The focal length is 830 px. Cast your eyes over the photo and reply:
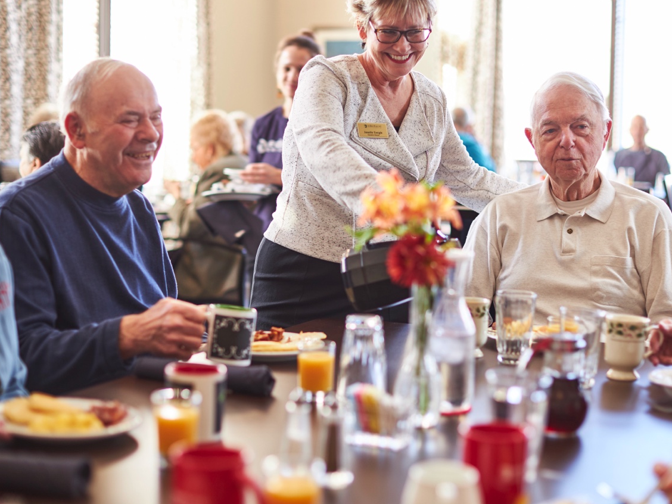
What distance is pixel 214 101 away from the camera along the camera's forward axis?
344 inches

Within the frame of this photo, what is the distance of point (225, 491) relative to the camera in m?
0.86

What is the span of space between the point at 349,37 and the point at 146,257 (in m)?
7.44

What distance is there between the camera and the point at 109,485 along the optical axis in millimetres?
1077

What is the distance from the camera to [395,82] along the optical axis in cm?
248

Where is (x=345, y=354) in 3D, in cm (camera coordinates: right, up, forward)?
(2, -17, 134)

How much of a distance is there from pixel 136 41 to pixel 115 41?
31 cm

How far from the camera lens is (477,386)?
161 cm

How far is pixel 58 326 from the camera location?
1865 millimetres

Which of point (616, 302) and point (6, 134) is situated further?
point (6, 134)

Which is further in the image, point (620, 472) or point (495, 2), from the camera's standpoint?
point (495, 2)

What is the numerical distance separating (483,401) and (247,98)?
798 cm

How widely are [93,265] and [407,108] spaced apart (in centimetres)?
107

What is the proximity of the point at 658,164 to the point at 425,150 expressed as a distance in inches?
248

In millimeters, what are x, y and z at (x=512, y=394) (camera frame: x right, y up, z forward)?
(233, -188, 1088)

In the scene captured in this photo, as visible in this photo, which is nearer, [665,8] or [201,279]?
[201,279]

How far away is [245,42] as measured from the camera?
29.8ft

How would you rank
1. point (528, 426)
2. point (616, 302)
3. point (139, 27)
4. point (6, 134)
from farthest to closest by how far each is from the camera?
point (139, 27) → point (6, 134) → point (616, 302) → point (528, 426)

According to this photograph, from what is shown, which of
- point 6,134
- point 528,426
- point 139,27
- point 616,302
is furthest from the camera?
point 139,27

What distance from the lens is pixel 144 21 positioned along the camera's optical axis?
7976mm

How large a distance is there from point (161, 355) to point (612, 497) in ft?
3.18

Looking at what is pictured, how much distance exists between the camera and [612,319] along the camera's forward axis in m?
1.72

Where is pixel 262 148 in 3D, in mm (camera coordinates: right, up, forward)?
(-425, 601, 4799)
